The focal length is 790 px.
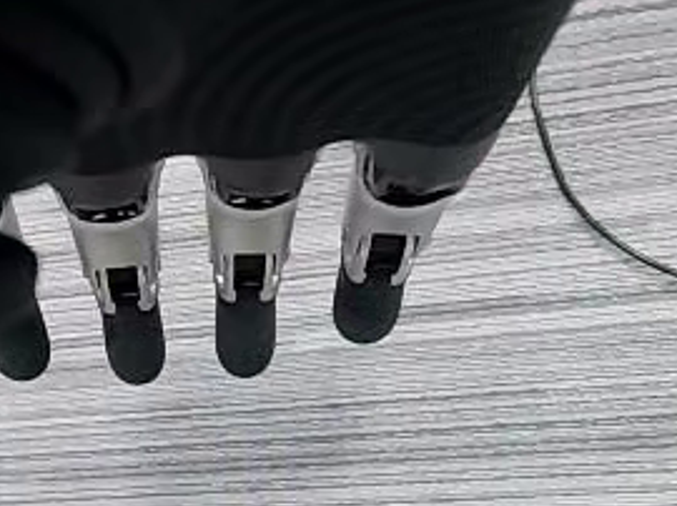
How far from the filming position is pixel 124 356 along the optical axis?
26.6cm

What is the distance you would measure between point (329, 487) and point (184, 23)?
57.4 centimetres

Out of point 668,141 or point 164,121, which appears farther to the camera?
point 668,141

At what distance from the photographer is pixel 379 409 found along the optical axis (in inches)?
25.21

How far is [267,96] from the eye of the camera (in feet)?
0.308

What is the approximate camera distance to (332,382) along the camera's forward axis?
0.648 m

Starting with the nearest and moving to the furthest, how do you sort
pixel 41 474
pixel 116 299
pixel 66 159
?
pixel 66 159 → pixel 116 299 → pixel 41 474

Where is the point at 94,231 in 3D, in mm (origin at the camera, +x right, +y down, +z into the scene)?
(-48, -5, 156)

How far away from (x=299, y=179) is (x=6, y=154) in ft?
0.233

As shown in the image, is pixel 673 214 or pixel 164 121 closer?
pixel 164 121

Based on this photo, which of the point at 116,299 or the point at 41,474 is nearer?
the point at 116,299

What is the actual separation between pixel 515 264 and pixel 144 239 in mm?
558

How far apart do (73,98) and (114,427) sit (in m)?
0.605

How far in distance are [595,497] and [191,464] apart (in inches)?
12.08

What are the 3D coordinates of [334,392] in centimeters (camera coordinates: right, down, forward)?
(-0.1, 11.1, 64.5)

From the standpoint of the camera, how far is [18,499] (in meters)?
0.605

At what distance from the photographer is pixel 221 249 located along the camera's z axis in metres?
0.158

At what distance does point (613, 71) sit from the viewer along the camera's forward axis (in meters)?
0.765

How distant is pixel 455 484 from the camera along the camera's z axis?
61.8cm

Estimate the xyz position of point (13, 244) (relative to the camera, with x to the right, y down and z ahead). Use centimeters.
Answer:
(-2.9, -0.1, 6.9)

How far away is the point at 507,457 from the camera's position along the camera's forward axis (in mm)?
627

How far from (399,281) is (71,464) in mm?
493

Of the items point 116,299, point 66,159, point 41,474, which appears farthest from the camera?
point 41,474
